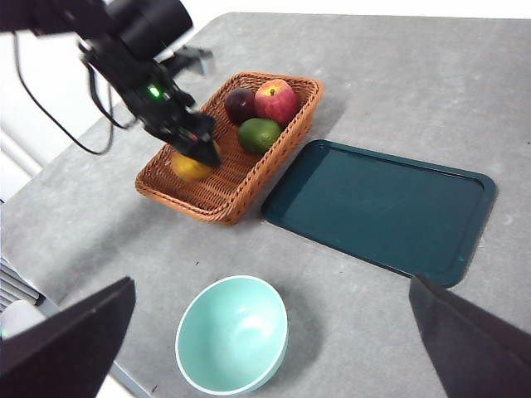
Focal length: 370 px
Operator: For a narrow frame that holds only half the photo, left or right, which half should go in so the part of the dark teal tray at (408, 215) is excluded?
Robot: left
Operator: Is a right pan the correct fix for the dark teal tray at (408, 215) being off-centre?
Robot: yes
